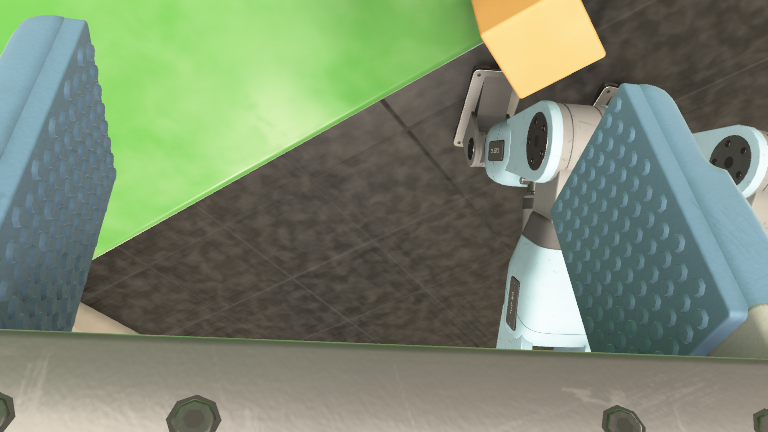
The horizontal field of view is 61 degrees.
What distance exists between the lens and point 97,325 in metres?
2.064

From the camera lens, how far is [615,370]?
0.238 feet

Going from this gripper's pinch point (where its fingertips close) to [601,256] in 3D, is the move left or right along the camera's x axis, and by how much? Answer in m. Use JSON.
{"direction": "right", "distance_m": 0.047}

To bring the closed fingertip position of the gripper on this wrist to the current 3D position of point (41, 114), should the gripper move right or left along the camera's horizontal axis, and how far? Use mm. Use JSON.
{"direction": "left", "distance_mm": 43}

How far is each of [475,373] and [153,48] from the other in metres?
0.376

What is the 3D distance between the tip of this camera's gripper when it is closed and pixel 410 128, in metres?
1.474

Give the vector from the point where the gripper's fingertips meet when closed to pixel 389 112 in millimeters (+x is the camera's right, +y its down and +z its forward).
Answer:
(18, -228, 1420)

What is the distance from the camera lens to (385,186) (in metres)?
1.734

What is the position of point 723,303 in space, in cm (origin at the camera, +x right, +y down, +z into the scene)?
(4.8, 1.2, 9.2)

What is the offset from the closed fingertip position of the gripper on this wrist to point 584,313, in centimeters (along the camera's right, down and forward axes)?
(4.6, 3.7, 0.2)

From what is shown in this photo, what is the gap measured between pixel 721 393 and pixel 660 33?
1524mm

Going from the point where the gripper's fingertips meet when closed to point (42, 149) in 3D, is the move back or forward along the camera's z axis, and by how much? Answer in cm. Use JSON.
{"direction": "back", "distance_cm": 3.9}

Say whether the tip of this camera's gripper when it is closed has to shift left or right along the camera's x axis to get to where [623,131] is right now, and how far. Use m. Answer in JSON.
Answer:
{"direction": "right", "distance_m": 0.050}

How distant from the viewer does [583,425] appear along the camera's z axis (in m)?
0.067

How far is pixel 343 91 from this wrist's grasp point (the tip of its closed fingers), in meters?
0.303

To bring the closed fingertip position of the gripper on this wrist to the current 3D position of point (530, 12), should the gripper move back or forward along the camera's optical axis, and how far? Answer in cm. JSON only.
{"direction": "forward", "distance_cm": 19.2}

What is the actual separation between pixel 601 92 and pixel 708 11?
268 mm

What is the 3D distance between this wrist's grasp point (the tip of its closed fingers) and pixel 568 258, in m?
0.052

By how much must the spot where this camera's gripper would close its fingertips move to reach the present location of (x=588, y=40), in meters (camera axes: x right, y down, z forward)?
(0.110, -0.073, 0.205)

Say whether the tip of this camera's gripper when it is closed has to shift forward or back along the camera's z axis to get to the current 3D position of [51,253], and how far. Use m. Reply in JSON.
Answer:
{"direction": "back", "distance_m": 0.034}
